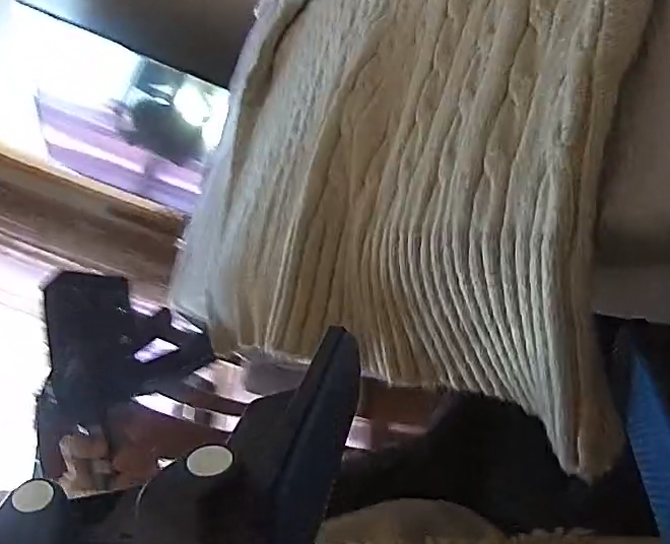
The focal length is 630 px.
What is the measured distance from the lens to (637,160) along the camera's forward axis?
0.10 metres

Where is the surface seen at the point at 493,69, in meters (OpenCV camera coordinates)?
(0.034, -0.044, 0.129)

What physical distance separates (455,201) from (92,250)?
3.51 metres

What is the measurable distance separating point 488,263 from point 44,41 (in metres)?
1.47

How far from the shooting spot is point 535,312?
0.10 metres

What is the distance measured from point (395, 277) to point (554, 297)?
0.07m

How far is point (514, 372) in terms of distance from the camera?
0.374 feet

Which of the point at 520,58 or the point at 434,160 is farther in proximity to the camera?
the point at 434,160

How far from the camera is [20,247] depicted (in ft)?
10.70

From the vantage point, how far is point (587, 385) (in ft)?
0.32

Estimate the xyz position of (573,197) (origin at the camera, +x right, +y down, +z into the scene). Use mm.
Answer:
(40, -12, 99)

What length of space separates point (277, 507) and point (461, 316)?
0.07m

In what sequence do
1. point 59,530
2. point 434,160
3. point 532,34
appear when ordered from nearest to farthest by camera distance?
point 59,530, point 532,34, point 434,160

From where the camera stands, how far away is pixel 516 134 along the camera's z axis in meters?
0.12

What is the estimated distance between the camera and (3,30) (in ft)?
4.73

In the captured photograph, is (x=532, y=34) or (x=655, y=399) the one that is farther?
(x=532, y=34)

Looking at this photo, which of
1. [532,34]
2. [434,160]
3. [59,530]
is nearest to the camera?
[59,530]

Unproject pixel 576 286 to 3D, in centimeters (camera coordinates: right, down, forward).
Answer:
(4.0, 0.3, 9.9)

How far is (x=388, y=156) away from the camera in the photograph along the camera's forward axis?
0.584ft

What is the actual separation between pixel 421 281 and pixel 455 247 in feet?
0.06

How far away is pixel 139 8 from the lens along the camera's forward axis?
122.1 cm
